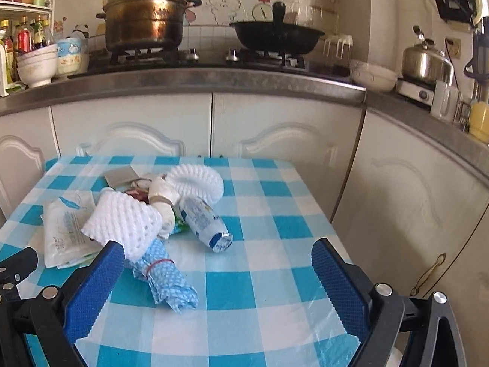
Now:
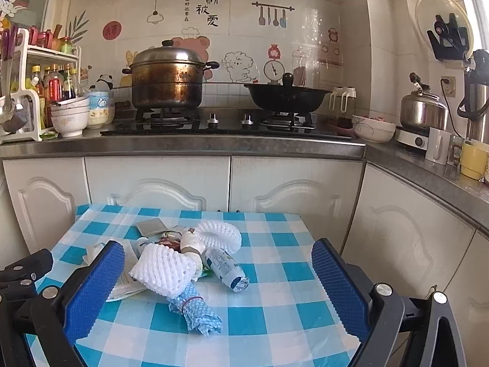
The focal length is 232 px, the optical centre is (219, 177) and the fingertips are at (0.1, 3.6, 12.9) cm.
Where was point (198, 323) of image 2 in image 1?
[165, 296]
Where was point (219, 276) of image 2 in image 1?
[195, 232]
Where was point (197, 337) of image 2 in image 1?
[167, 312]
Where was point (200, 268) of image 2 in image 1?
[171, 222]
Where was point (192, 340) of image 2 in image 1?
[161, 317]
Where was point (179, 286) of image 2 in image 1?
[139, 246]
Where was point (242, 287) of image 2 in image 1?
[224, 246]
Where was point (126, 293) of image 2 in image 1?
[83, 256]
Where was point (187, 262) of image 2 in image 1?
[149, 214]
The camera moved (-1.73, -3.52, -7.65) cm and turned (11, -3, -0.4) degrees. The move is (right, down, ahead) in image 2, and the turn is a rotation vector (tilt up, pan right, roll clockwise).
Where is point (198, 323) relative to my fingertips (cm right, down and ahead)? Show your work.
Same point in image 1: (165, 296)
Lens distortion: too large to triangulate
Estimated depth ≈ 25.9 cm
Right of the camera ≈ -2.9 cm
Down from the camera ≈ 19.2 cm
Offset = (right, down, depth) - fingertips = (-2.9, 19.2, 25.9) - (0.1, 3.6, 12.9) = (-3.0, 15.6, 13.0) cm
Is that point where the fingertips would close? no
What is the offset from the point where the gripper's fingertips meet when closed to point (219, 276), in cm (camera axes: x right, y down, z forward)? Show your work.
Same point in image 1: (195, 232)
Lens distortion: small
With the camera's turn undone = (195, 232) rotated by (-11, 3, 0.4) degrees = (205, 281)
Disparity in x = 205 - 219 = -14 px
Pixels from centre = 205 - 219 = -14 px
Depth = (focal length × move right - pixels from centre × move ahead) / disparity = (232 × (-1.73) - (-14) × (-7.65)) / (-14) = (-401.36 - 107.1) / (-14) = -508.46 / (-14) = 36.3 cm
Right of the camera ≈ 0.0 cm
Down from the camera ≈ 16.5 cm
Offset = (right, down, depth) - fingertips = (0.0, 16.5, 36.3) - (0.1, 3.6, 12.9) = (-0.1, 12.9, 23.4) cm
Is that point where the fingertips would close? no
